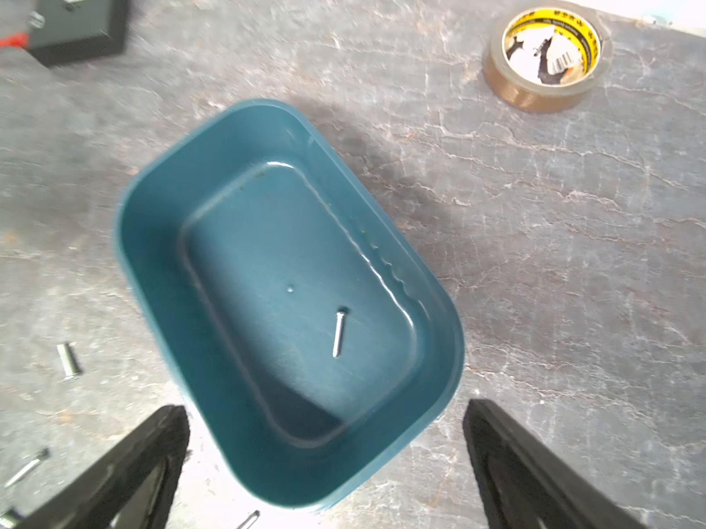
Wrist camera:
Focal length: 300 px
In the pointing direction, the distance still to close between the jaws and the glossy storage box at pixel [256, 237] is 19.1 cm.
Moving straight along its axis, the tool tip reaches the level of the tape roll after 26.0 cm.
To center the tape roll on the tool axis, the gripper moves 20.0 cm to the right and 11.9 cm up.
